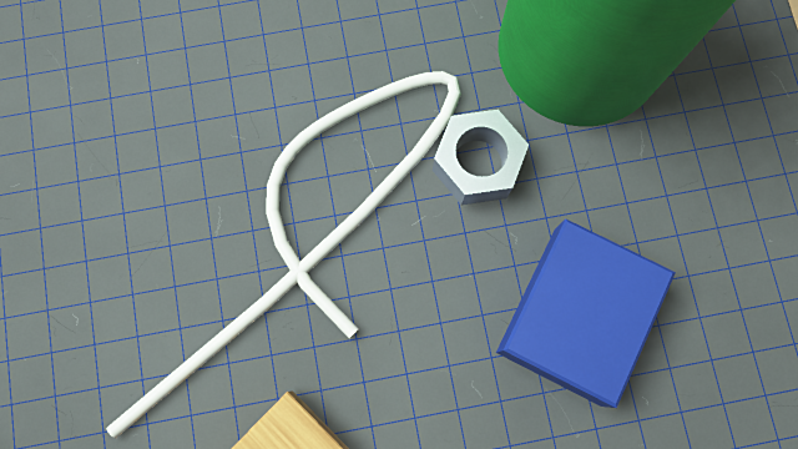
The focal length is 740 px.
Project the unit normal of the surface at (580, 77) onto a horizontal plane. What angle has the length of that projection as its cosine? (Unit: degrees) around 0 degrees
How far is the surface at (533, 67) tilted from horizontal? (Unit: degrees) around 90 degrees
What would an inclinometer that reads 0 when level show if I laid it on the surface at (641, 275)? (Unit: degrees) around 0 degrees
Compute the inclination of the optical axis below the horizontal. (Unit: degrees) around 78 degrees
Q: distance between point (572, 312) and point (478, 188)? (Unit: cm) around 6 centimeters
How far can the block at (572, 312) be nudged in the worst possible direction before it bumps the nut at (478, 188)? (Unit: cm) around 2 centimeters
